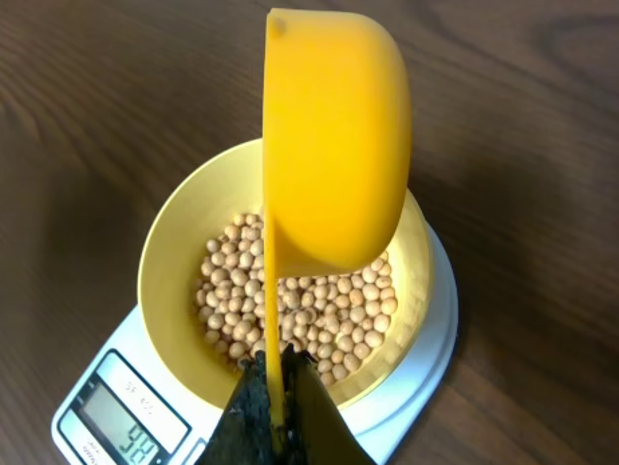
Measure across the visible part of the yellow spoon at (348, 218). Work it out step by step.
Real size: about 3.1 cm
Edges: (265, 218), (398, 218)
Apparent size = 398 - 265 = 133 px
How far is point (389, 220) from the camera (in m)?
0.099
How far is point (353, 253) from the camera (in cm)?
10.0
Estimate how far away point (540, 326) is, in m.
0.214
